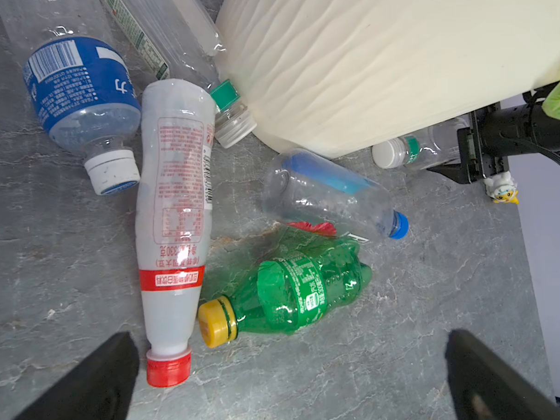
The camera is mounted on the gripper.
To get rid of the red cap near 169,371 with a single half-width crop, which side should I cut away, right or left? Answer: Left
If the red cap near 169,371 were moved slightly leftward in the frame, would it get farther from the blue-labelled bottle near 75,93 in the image? Answer: No
After rotating this photo by 180 degrees, is the blue-labelled bottle near 75,93 to the left or right of the red scrap near 312,228? Answer: Right
